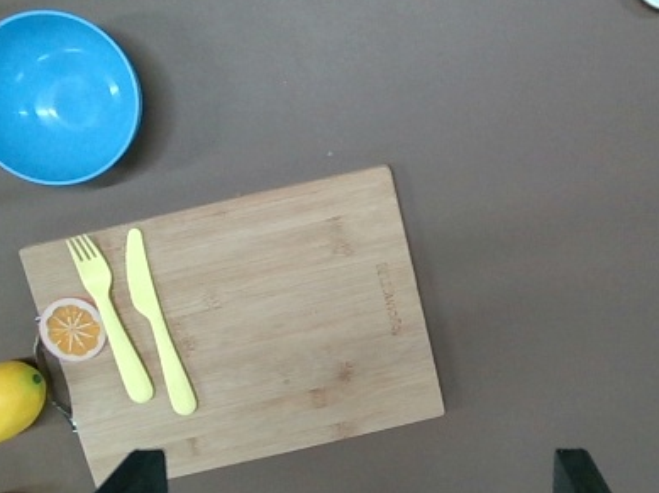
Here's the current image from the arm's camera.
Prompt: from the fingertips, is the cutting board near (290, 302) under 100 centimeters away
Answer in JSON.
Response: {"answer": true}

